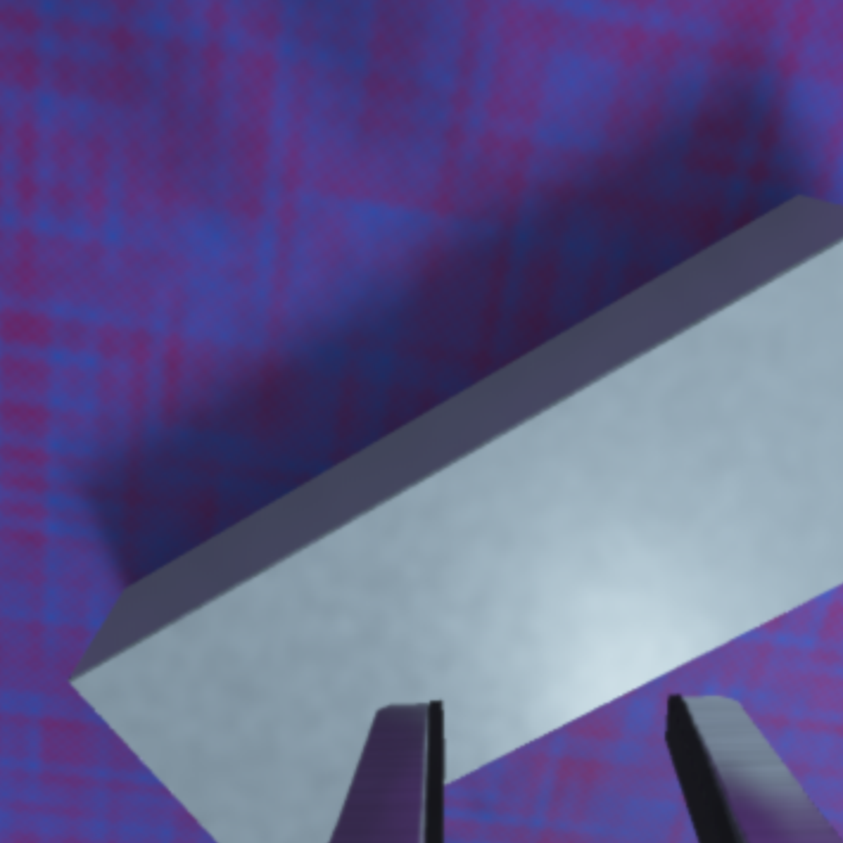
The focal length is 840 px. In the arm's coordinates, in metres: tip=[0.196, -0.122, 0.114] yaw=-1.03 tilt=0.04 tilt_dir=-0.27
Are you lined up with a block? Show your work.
Block: pixel (552, 533)
Spot straight below the gripper: (518, 547)
Gap right in the image: about 0.006 m
Gap up in the image: about 0.002 m
Image right, in the arm's axes = (cos(yaw), sin(yaw)) = (cos(-1.03), sin(-1.03)) = (0.515, -0.857)
Image up, in the arm's axes = (-sin(yaw), cos(yaw)) = (0.857, 0.515)
Move = gap right * image right + gap up * image up = 0.006 * (0.515, -0.857) + 0.002 * (0.857, 0.515) = (0.005, -0.004) m
New position = tip + move = (0.196, -0.122) + (0.005, -0.004) = (0.201, -0.126) m
Distance to move = sqrt(0.005^2 + (-0.004)^2) = 0.006 m
Lined up (within 0.02 m)? 0.006 < 0.02, so yes
